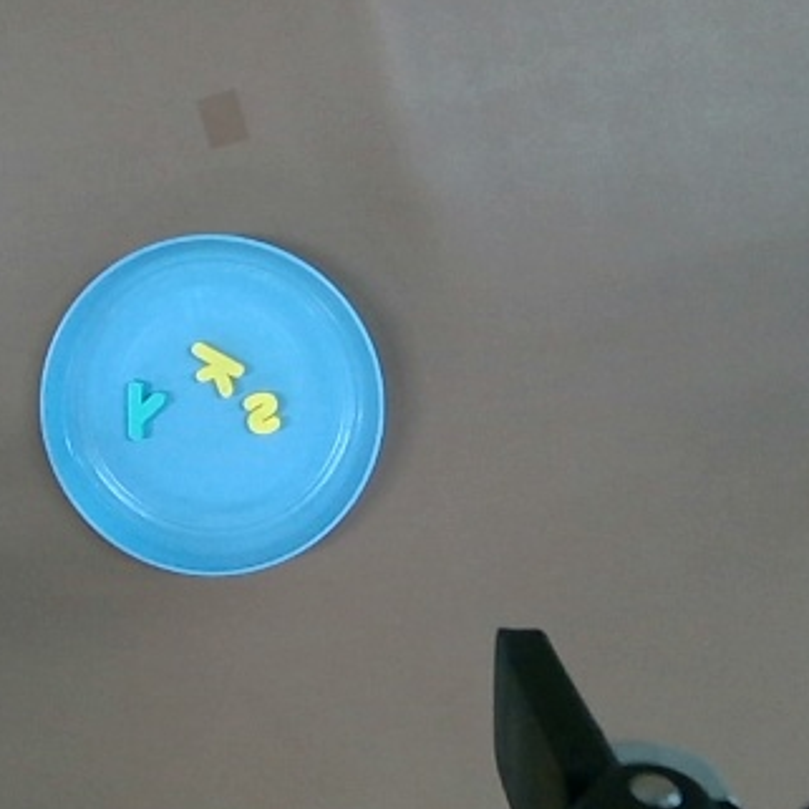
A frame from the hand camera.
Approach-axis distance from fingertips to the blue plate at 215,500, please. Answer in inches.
16.1
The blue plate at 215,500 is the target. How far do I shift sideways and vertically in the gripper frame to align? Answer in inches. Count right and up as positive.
-1.0, -4.1
